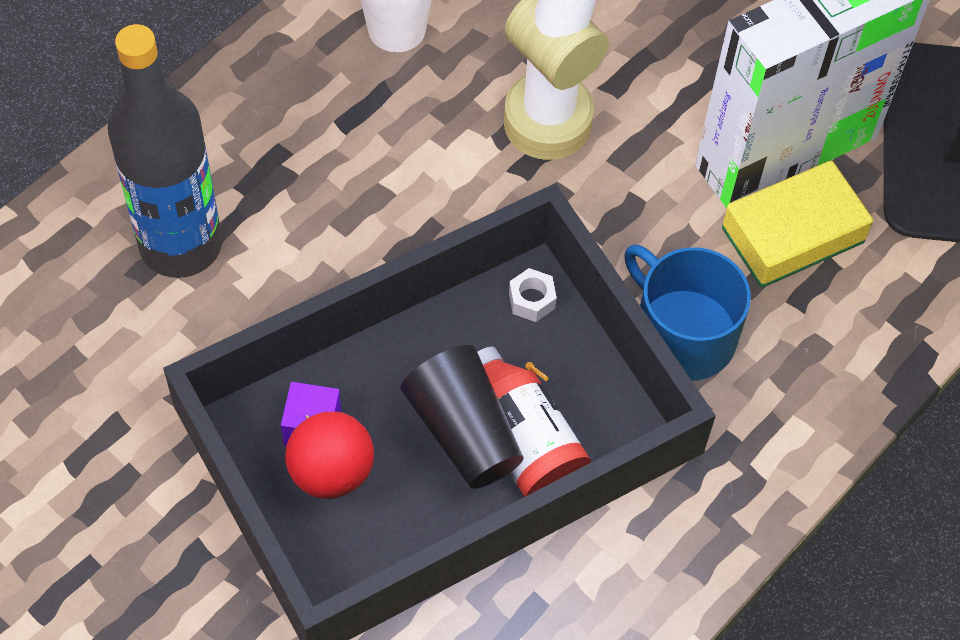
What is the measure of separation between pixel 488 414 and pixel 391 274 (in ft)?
0.55

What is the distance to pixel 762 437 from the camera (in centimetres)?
161.2

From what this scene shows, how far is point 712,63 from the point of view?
1801mm

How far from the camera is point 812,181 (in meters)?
1.69

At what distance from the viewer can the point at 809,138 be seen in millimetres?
1685

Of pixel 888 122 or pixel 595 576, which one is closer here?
pixel 595 576

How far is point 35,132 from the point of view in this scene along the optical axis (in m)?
2.61

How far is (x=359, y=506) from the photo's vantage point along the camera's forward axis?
156.8 centimetres

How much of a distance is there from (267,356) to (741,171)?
0.45 meters

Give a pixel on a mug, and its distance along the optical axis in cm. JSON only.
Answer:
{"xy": [693, 304], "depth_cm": 166.8}

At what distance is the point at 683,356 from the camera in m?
1.60

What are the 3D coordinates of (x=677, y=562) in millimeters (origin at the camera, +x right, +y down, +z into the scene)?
(165, 203, 1555)

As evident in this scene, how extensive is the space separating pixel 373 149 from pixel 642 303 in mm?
315

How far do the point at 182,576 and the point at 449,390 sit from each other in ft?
0.89

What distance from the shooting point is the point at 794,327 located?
1.66 m

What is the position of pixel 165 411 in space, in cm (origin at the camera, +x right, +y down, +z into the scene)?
(-27.2, 7.9, 160.8)

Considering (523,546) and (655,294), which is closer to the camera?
(523,546)

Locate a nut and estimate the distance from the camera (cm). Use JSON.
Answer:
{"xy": [536, 283], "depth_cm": 166.3}

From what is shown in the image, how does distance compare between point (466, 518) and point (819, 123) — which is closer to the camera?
point (466, 518)
